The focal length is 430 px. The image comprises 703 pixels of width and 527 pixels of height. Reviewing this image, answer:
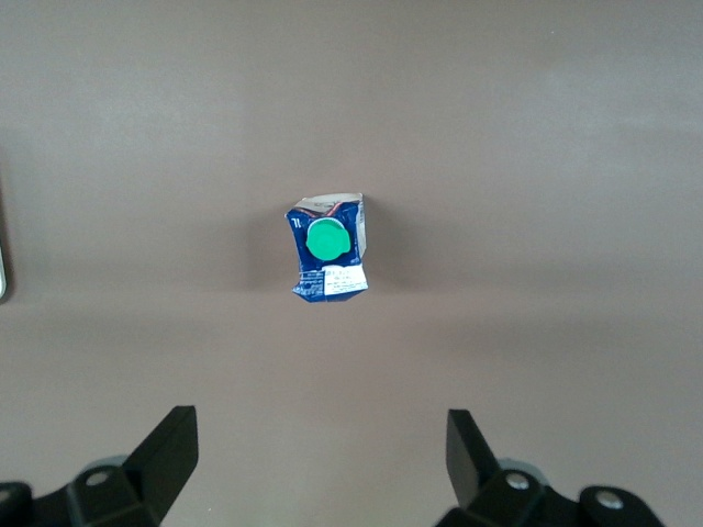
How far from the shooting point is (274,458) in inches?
23.94

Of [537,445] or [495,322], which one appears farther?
[537,445]

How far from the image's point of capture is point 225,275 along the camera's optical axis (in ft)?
1.80

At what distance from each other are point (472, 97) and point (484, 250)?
7.33 inches

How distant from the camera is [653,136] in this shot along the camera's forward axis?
0.51m

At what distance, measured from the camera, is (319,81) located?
496 millimetres

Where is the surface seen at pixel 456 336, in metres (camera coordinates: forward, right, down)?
(0.564, 0.135, 0.095)

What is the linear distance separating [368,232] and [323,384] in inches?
8.61

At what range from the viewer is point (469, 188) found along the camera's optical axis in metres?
0.52

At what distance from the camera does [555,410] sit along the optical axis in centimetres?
58.7

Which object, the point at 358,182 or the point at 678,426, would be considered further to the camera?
the point at 678,426

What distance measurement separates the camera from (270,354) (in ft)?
1.88

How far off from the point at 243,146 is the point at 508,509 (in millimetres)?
492

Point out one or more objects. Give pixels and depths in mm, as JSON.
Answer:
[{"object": "milk", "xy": [328, 250], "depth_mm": 334}]

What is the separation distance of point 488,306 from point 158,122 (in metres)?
0.47

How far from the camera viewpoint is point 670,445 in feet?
1.96

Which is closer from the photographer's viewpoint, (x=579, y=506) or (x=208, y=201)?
(x=579, y=506)

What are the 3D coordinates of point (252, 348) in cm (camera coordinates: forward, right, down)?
(57.0, -13.7, 11.2)
